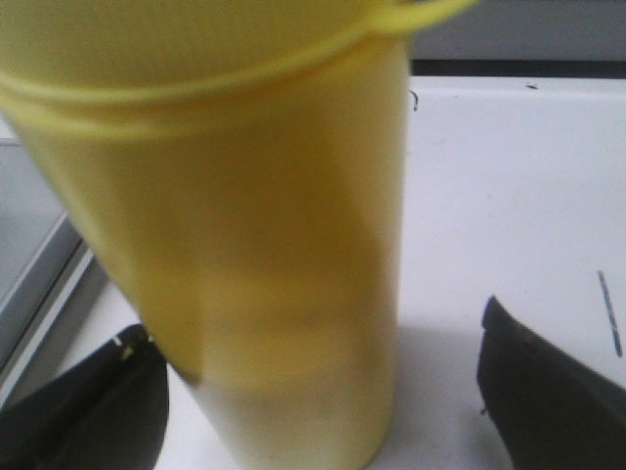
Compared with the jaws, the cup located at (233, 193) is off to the left.
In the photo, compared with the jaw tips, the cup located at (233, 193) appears higher.
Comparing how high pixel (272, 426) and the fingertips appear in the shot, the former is lower.
